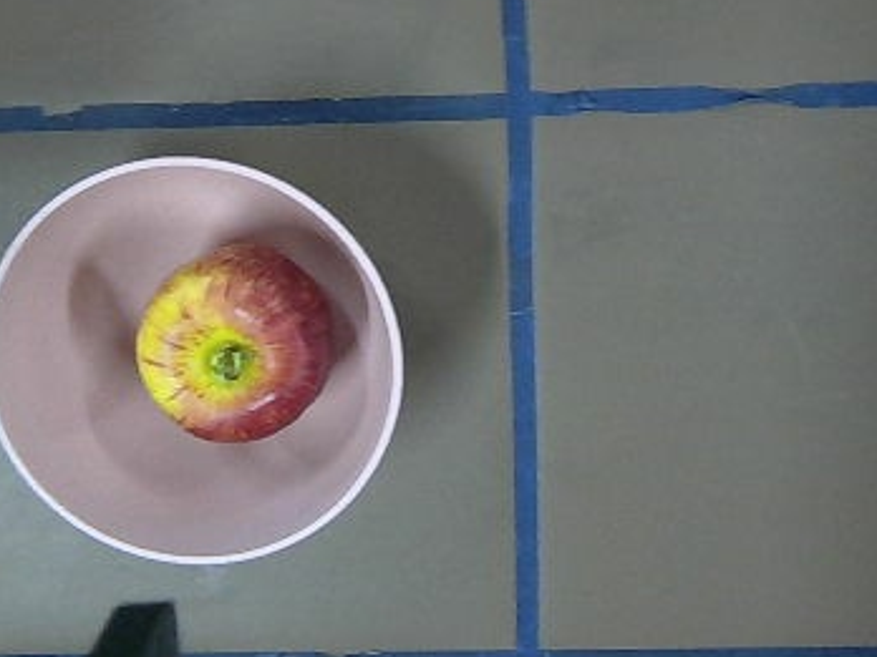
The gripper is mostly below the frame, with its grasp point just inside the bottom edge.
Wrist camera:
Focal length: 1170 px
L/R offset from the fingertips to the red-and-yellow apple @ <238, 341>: left: 86mm
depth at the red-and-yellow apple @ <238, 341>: 416mm
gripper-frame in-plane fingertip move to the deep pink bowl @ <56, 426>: left: 158mm, then down: 52mm
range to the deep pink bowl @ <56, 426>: 438mm
